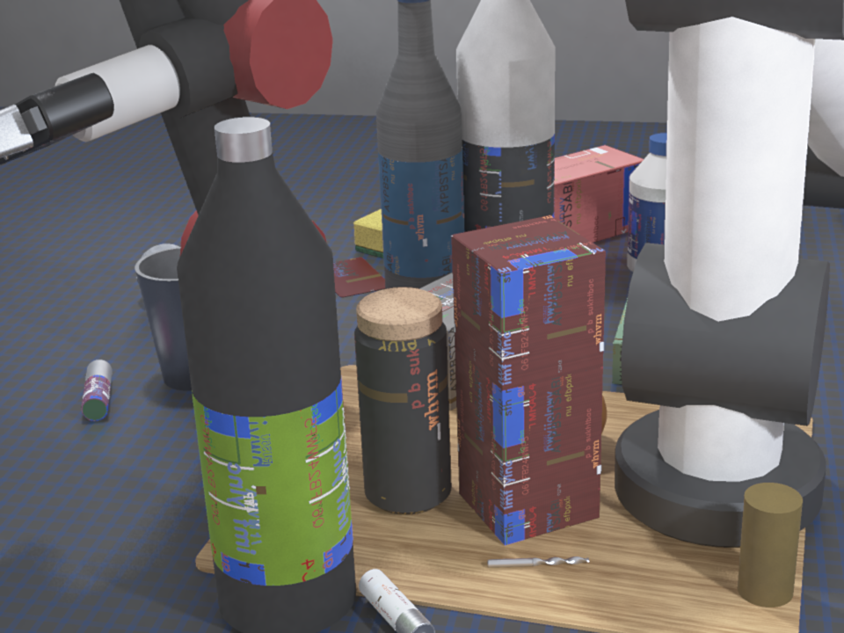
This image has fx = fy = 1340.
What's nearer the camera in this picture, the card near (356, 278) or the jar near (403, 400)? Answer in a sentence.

The jar is in front.

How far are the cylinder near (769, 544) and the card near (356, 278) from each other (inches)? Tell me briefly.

24.0 inches or so.

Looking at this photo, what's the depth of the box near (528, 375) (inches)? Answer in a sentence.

The depth is 33.5 inches.

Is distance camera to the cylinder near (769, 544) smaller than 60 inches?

yes

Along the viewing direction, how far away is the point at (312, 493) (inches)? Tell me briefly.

About 30.8 inches.

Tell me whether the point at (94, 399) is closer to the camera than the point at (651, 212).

yes

